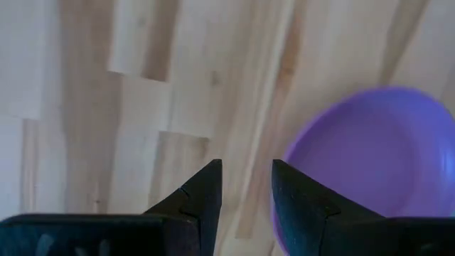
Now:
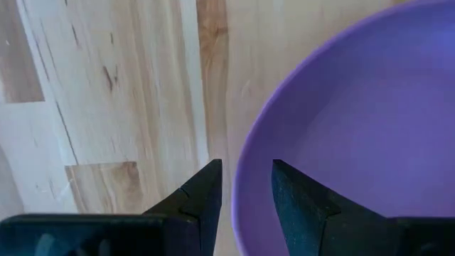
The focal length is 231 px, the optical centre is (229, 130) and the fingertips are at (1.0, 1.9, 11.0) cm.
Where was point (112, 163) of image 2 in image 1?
[193, 136]
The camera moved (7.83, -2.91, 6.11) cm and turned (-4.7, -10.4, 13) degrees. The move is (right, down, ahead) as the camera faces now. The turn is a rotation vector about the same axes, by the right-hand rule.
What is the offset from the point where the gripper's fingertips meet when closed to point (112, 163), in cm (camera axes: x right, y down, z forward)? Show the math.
Same point in image 1: (193, 136)
Lens distortion: small
Without the rotation = (193, 136) rotated by (4.7, 10.4, -13) degrees = (235, 120)
Shift in x = 235 − 112 = 123 px
Pixels from centre = 235 − 229 = 6 px
Depth = (focal length × move right − pixels from centre × move ahead) ÷ shift = (231 × 7.83 − 6 × 6.11) ÷ 123 = (1808.73 − 36.66) ÷ 123 = 1772.07 ÷ 123 = 14.4 cm
Right of the camera = (x − centre x) × depth ÷ focal length = (112 − 229) × 14.4 ÷ 231 = -7.3 cm
Down from the camera = (y − centre y) × depth ÷ focal length = (163 − 130) × 14.4 ÷ 231 = 2.1 cm
Offset = (right, down, depth) − fingertips = (-7.3, 2.1, 14.4) − (1.0, 1.9, 11.0) = (-8.3, 0.2, 3.4) cm
Between the fingers? no
